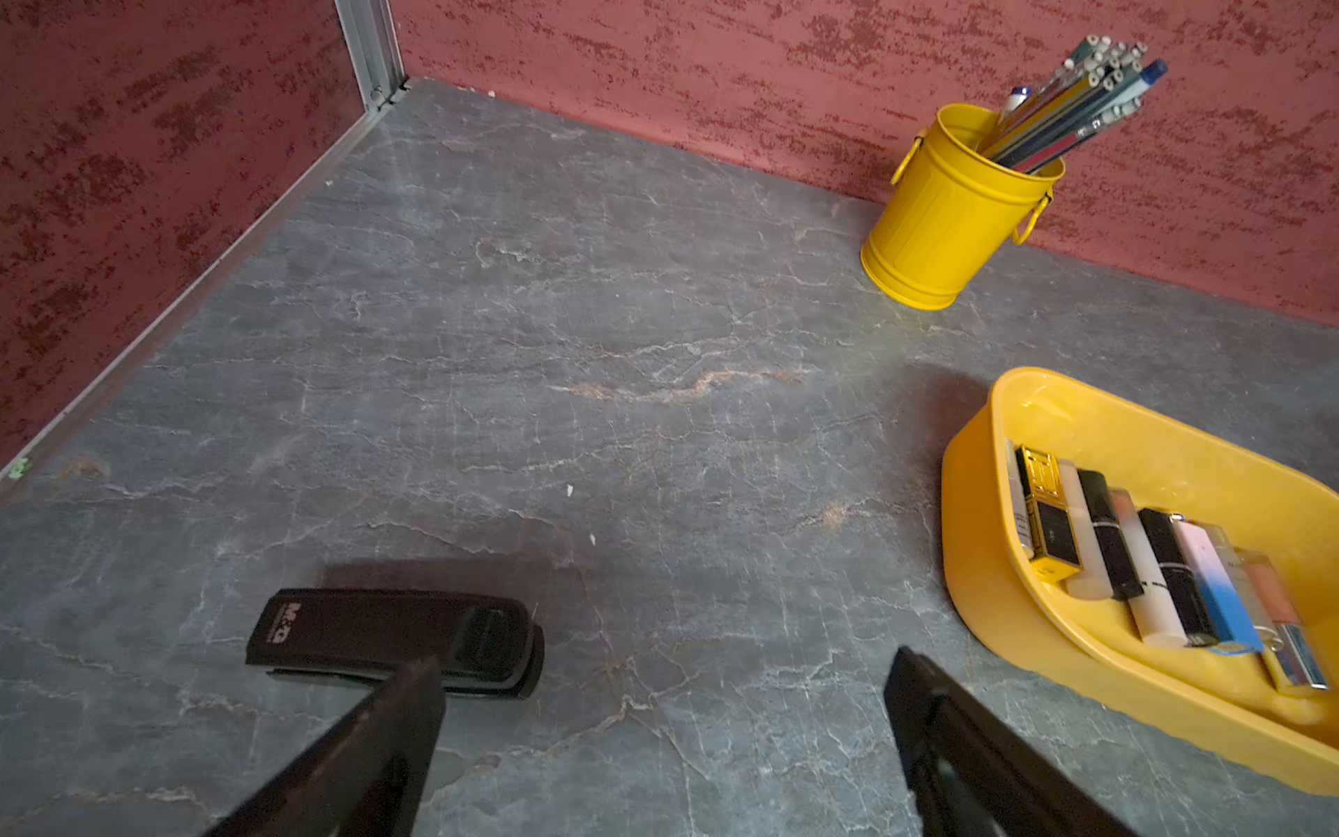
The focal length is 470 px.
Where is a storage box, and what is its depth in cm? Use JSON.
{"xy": [1201, 695], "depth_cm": 19.1}
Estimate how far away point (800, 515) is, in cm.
27.8
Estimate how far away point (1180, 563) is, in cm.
28.4
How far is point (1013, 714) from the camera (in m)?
0.239
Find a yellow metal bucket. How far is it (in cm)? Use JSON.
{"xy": [959, 204], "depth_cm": 34.2}
